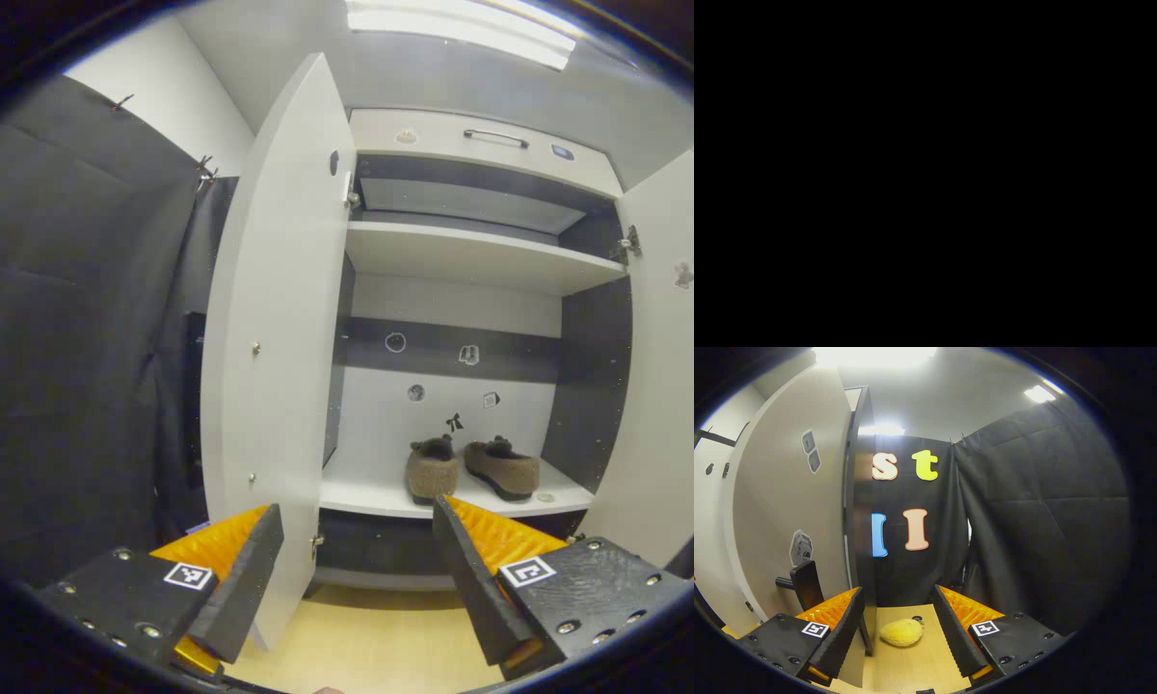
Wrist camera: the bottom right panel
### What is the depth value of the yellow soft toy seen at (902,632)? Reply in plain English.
Approximately 43.2 cm.

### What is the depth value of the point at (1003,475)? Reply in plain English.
Approximately 68.2 cm.

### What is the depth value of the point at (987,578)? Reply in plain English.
Approximately 77.1 cm.

